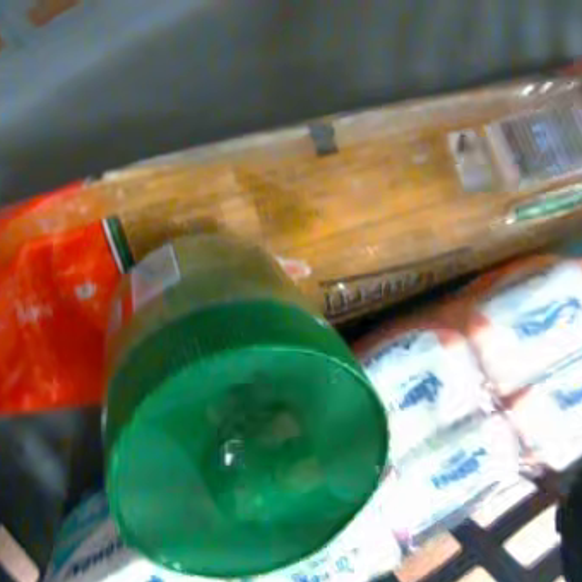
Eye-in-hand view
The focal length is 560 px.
- hand lateral shift for the green-lidded jar at (x=237, y=427): left 6 mm
- sideways alignment to the long red-ended spaghetti pack at (x=375, y=172): right 35 mm
- Hand cam up/down from the gripper axis for the long red-ended spaghetti pack at (x=375, y=172): up
- the green-lidded jar at (x=237, y=427) approach depth from the fingertips: 12 mm
